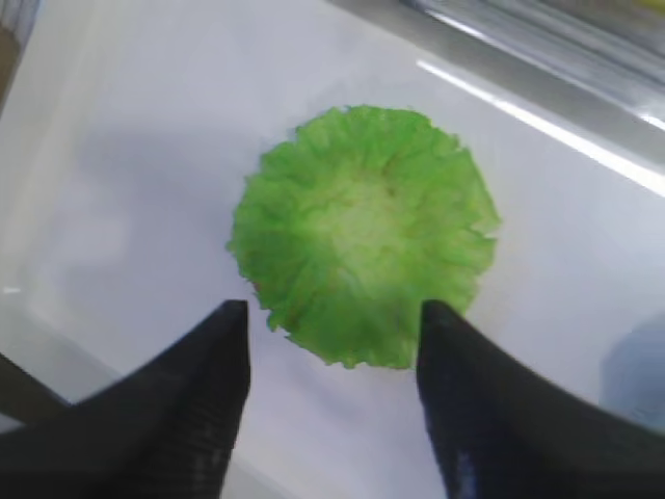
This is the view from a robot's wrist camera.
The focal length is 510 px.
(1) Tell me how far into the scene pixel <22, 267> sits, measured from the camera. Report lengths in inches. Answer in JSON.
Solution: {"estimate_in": 11.8}
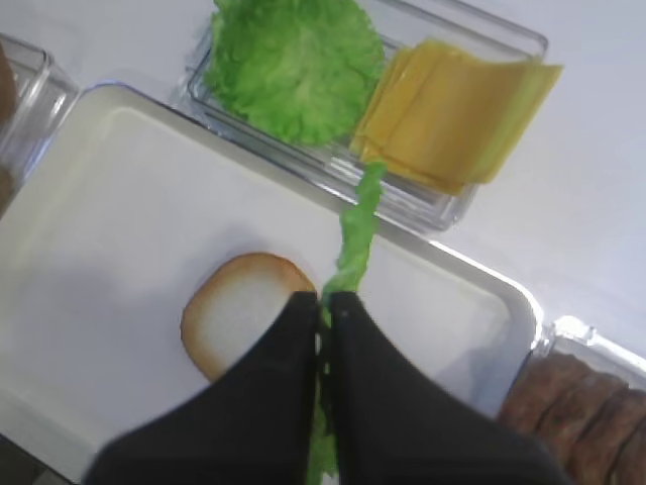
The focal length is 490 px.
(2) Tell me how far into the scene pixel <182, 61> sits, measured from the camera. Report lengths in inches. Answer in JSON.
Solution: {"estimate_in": 15.2}
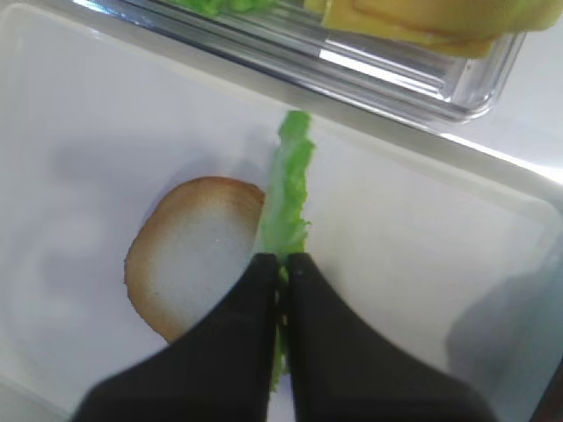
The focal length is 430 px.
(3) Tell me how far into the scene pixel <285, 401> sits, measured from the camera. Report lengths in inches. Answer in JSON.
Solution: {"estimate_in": 9.4}
